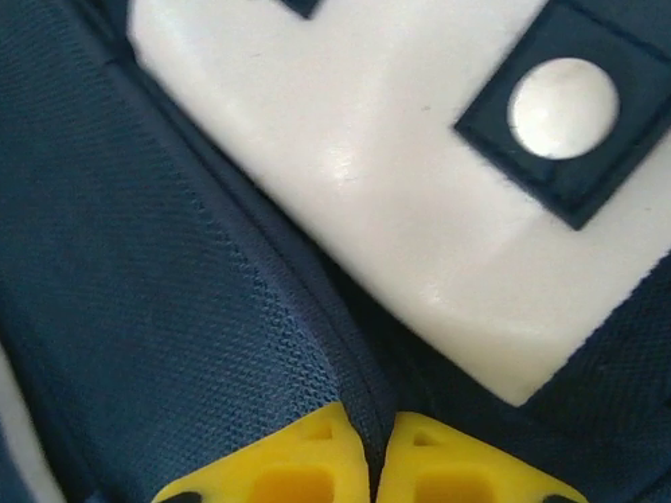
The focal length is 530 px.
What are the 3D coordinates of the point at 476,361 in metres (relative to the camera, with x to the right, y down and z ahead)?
(0.022, 0.017, 0.081)

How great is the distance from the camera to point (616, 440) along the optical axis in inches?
2.97

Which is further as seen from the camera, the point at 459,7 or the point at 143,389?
the point at 143,389

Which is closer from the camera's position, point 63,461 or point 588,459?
point 588,459

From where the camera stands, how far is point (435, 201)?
3.25 inches

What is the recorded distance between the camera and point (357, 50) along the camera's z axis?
0.288 feet

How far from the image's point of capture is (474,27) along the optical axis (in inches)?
3.08

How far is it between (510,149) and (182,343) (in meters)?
0.078

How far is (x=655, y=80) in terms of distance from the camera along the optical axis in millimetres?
64

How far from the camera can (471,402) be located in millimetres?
89

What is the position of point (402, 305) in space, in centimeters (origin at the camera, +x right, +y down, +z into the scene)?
(1.1, 0.9, 8.5)

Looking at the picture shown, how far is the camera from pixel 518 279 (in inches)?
3.01

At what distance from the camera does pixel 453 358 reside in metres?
0.084

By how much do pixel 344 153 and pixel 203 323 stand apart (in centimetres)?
4.7

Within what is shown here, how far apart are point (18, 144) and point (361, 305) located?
0.365 ft

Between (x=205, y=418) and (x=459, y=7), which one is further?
(x=205, y=418)

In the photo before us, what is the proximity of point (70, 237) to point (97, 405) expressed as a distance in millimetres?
43
